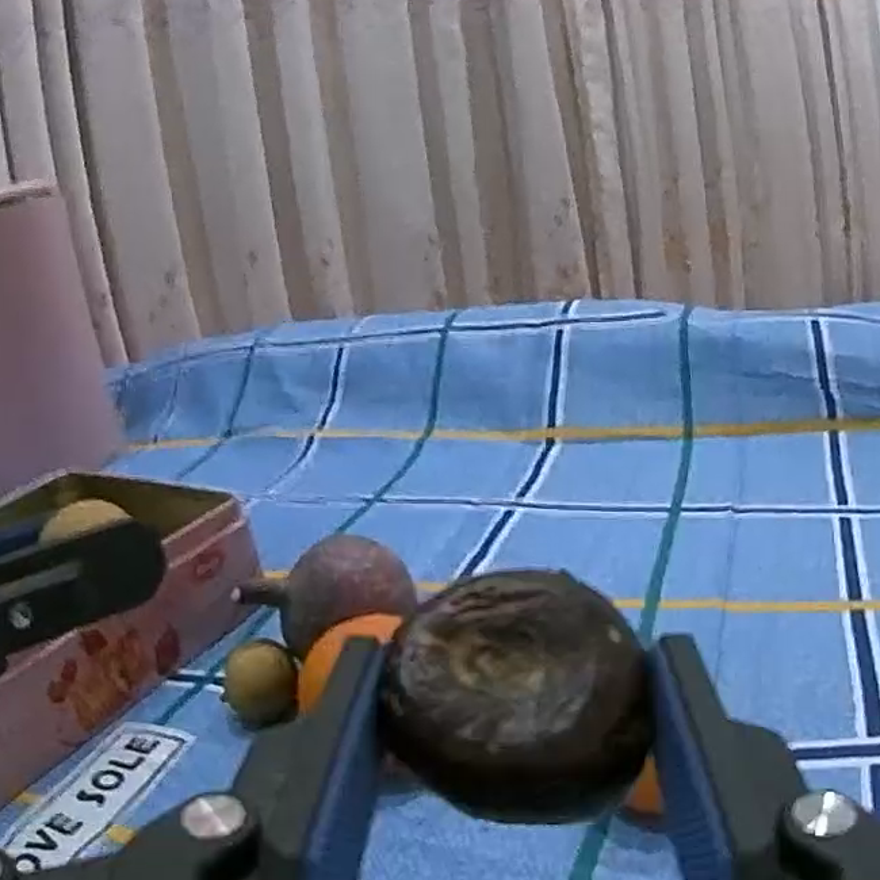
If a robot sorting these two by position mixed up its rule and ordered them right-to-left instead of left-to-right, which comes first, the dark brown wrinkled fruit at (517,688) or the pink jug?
The dark brown wrinkled fruit.

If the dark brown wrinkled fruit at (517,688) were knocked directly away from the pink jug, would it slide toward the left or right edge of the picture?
Right.

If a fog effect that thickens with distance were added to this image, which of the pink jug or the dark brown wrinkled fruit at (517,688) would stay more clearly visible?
The dark brown wrinkled fruit.

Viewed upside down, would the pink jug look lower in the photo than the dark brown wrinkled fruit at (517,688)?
Yes.

